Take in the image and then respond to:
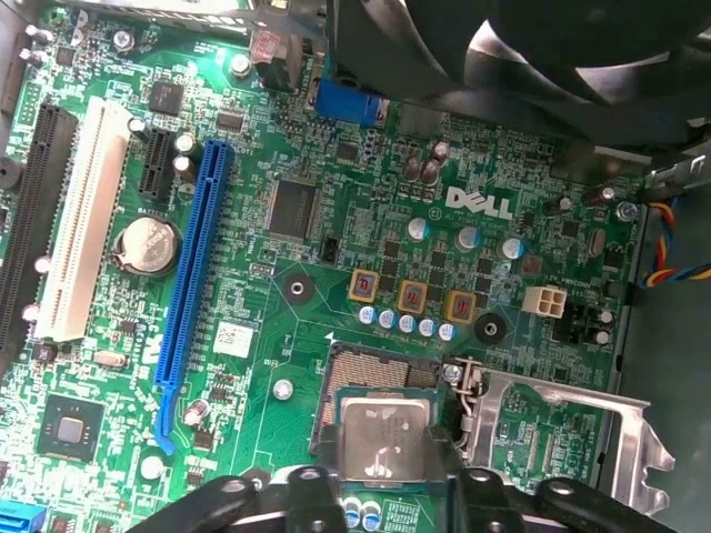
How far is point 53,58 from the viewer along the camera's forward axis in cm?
16.7

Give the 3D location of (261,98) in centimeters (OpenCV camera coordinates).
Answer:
(-3.6, -6.7, 16.8)

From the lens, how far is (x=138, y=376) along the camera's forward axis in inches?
6.45

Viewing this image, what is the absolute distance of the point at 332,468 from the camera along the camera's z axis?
11.2 centimetres

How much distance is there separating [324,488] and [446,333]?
7.6 cm

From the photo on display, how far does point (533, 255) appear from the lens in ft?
0.536

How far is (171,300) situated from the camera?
15.6cm

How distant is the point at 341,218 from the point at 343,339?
0.046 meters

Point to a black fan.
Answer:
(522, 56)

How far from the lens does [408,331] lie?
15.9cm

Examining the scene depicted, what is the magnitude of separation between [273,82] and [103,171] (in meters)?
0.069

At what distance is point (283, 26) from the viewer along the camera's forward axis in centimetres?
13.3

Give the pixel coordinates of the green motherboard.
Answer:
(332, 257)

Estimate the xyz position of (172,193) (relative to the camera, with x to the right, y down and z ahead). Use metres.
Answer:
(-0.070, -0.030, 0.166)

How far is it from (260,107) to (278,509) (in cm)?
13.7

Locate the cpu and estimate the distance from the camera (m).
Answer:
(382, 436), 0.150 m

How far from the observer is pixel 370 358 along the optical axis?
164mm

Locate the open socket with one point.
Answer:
[353,372]
